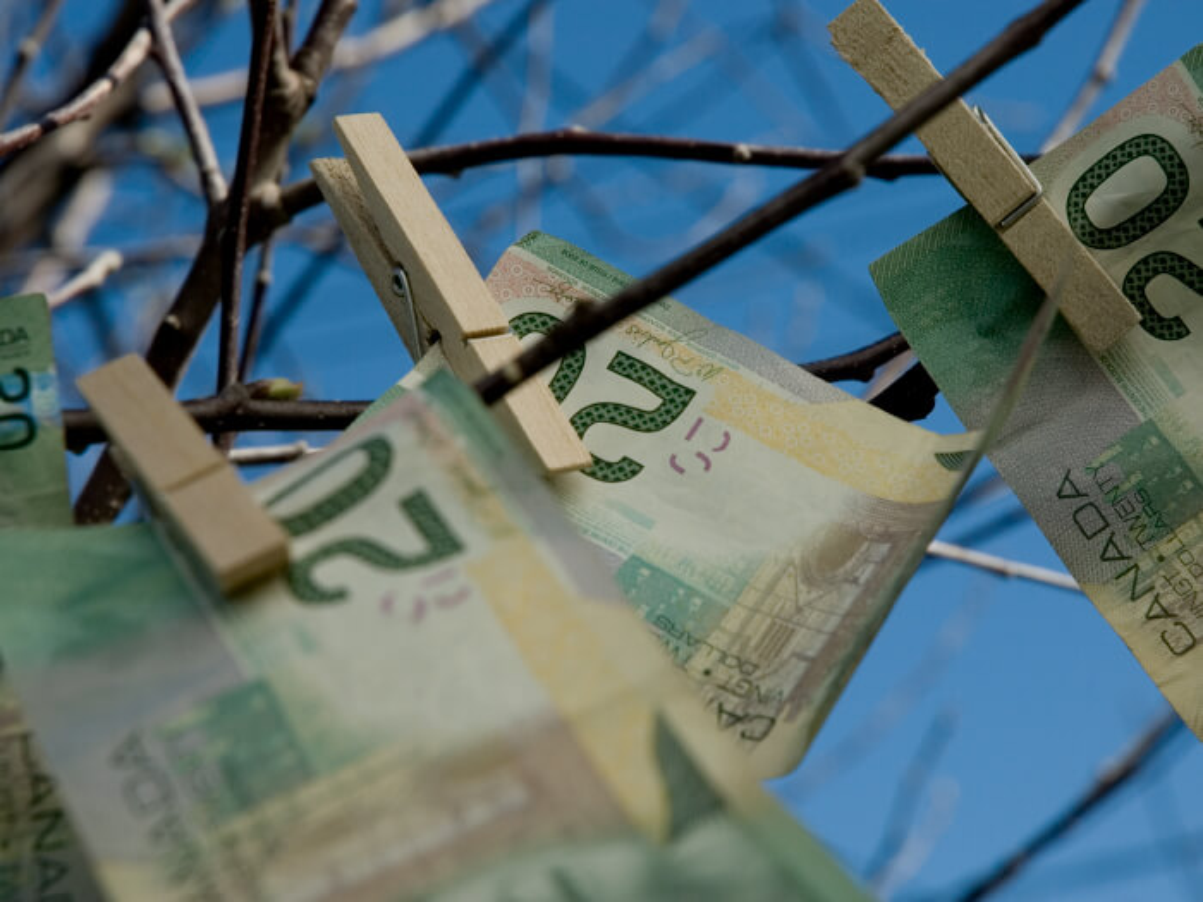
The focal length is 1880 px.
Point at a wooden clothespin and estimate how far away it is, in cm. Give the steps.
Location: (433, 279)
Opposite edges: (334, 124), (564, 471)
Span in pixels = sqrt((564 - 334)^2 + (471 - 124)^2) = 416 px
Real span: about 6.5 cm
Distance from the camera = focal length * real span / span in pixels = 1880 * 6.5 / 416 = 29.4 cm
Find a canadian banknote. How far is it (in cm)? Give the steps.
Location: (732, 495)
Opposite edges: (526, 237), (856, 660)
Span in pixels = sqrt((856 - 526)^2 + (660 - 237)^2) = 536 px
Real span: about 8.1 cm
Distance from the camera = focal length * real span / span in pixels = 1880 * 8.1 / 536 = 28.4 cm
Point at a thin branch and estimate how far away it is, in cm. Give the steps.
Location: (614, 148)
Opposite edges: (284, 189), (1032, 158)
Span in pixels = sqrt((1032 - 284)^2 + (189 - 158)^2) = 749 px
Real span: about 15.7 cm
Distance from the camera = focal length * real span / span in pixels = 1880 * 15.7 / 749 = 39.4 cm
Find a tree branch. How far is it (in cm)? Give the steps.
Location: (234, 414)
Opposite edges: (66, 425), (368, 404)
Span in pixels = sqrt((368 - 66)^2 + (425 - 404)^2) = 303 px
Real span: about 5.4 cm
Distance from the camera = focal length * real span / span in pixels = 1880 * 5.4 / 303 = 33.5 cm
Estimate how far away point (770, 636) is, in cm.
26.8
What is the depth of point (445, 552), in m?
0.236
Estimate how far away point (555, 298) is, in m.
0.314
